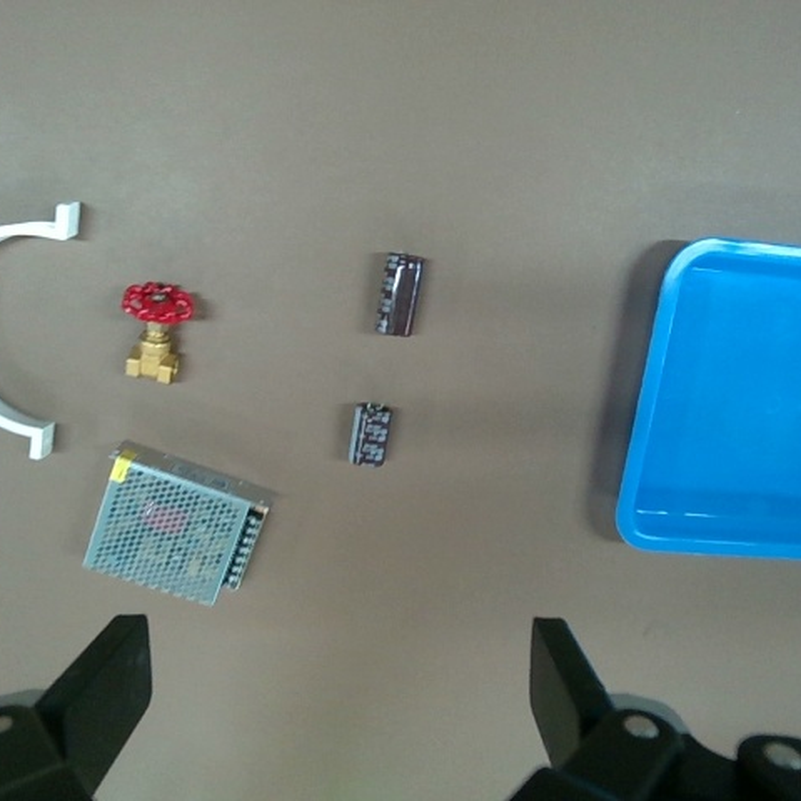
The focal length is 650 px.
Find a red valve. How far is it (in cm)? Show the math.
Position in the image: (154, 301)
Edges: (124, 298), (192, 308)
Apparent size = √((192 − 124)² + (308 − 298)²) = 69 px
Physical size ≈ 4.8 cm
Depth = focal length × physical size ÷ apparent size = 650 × 4.8 ÷ 69 = 45.2 cm
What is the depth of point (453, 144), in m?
0.491
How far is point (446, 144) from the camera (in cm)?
49.1
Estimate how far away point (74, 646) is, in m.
0.578
